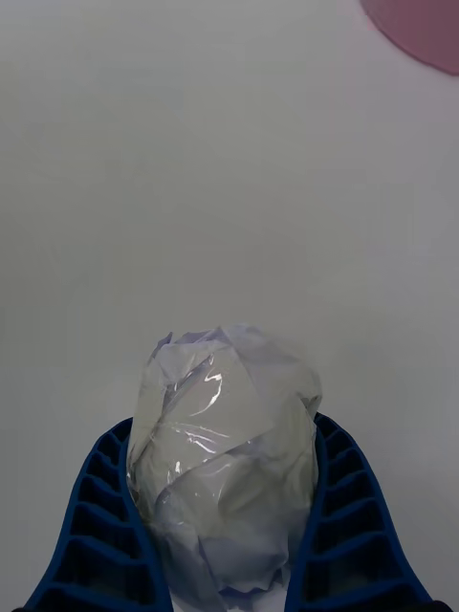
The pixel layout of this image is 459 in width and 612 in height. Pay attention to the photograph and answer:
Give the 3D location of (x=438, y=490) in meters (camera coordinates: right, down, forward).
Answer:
(0.091, 0.078, 0.159)

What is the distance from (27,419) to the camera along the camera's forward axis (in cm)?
16.3

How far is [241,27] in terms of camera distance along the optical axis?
0.689 ft

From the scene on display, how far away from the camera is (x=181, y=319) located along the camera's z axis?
0.569 ft

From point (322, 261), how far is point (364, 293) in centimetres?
2.5

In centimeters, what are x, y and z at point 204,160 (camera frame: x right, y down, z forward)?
(-1.1, -7.6, 19.1)

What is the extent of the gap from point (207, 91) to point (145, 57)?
4.0 centimetres

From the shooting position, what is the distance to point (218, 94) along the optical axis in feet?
0.66

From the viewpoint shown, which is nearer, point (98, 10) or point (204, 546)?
point (204, 546)

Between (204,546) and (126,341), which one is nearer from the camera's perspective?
(204,546)

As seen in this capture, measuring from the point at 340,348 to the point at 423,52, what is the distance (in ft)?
0.56

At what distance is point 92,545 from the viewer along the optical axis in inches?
3.39

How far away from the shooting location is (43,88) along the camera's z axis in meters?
0.20

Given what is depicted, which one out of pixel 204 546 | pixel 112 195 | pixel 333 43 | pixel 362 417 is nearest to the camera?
pixel 204 546

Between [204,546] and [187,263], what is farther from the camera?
[187,263]

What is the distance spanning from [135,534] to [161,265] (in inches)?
4.61

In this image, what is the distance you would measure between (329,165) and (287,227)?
0.135ft

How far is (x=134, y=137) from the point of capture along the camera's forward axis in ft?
0.64

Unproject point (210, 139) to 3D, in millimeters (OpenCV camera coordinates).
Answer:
(-8, -88, 194)

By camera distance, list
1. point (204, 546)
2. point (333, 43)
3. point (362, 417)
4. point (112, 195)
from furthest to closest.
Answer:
point (333, 43) > point (112, 195) > point (362, 417) > point (204, 546)

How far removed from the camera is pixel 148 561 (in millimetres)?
82

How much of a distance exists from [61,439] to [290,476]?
4.35 inches

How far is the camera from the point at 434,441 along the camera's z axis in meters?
0.16
